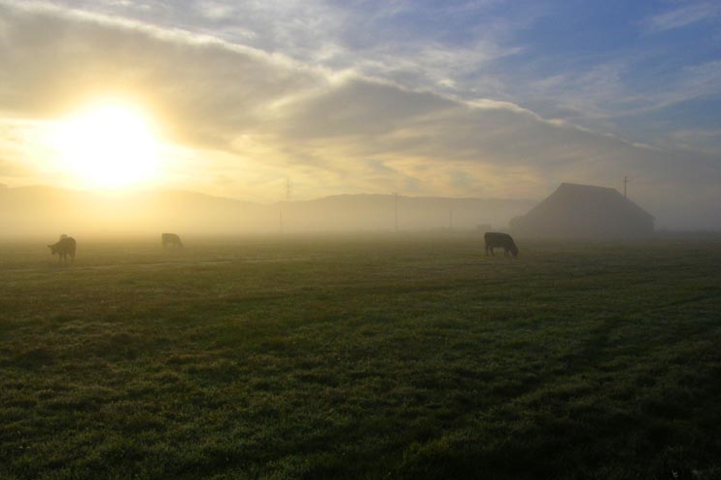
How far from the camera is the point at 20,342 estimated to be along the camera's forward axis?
43.6 feet

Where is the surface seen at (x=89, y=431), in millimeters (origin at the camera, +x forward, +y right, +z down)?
(7816, -4920, 3494)

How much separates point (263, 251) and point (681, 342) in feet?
158

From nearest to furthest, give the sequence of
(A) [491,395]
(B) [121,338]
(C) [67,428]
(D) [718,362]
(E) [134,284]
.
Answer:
(C) [67,428] → (A) [491,395] → (D) [718,362] → (B) [121,338] → (E) [134,284]

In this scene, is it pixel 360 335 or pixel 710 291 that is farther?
pixel 710 291

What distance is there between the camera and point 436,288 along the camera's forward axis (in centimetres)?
2494

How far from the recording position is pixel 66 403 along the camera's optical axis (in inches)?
357

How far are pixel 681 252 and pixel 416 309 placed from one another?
48.6 meters

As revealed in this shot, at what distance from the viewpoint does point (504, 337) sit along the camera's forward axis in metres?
14.3

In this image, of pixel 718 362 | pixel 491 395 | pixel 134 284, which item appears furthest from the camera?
pixel 134 284

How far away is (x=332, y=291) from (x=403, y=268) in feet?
41.2

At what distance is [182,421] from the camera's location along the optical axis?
27.4 feet

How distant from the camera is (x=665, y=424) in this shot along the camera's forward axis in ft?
27.2

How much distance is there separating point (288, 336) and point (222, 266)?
74.4ft

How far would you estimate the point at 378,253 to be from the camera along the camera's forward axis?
51.7 m

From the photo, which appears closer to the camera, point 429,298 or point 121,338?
point 121,338

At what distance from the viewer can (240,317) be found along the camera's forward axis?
676 inches

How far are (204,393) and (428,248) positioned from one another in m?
53.8

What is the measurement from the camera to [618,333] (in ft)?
48.0

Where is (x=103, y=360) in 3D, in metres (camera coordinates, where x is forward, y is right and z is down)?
(11.98, -7.15, 3.37)

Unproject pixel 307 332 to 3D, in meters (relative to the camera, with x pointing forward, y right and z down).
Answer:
(14.89, -1.83, 3.20)

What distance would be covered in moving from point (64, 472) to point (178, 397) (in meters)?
2.98

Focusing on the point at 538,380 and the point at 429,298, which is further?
the point at 429,298
